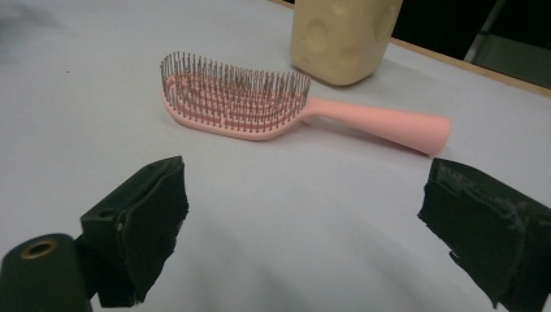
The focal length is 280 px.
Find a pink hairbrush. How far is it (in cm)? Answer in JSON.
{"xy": [230, 100], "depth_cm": 23.2}
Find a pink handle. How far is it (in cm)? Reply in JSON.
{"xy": [417, 130], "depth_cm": 20.7}
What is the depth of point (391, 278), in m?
0.14
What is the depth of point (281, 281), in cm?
13.6
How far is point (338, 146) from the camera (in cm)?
21.9
